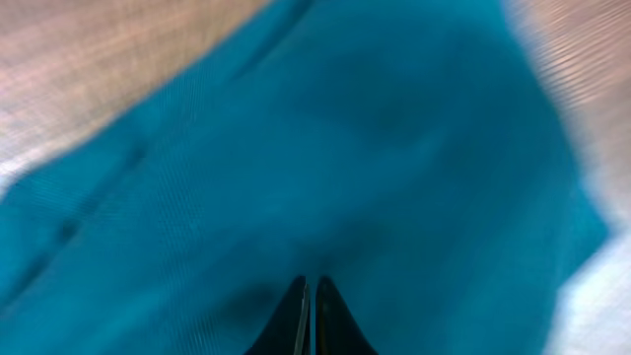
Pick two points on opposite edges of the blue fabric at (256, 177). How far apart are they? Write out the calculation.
Real size ≈ 29.0 cm
Opposite edges: (23, 177), (579, 177)
Apparent size = 579 − 23 = 556 px
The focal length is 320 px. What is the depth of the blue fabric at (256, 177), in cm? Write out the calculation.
Distance = focal length × real size / apparent size = 320 × 29.0 / 556 = 16.7 cm
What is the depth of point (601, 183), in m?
0.209
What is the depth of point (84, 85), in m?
0.124
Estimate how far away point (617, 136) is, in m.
0.213
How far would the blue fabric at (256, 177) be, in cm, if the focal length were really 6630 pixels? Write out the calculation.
Distance = focal length × real size / apparent size = 6630 × 29.0 / 556 = 345.8 cm
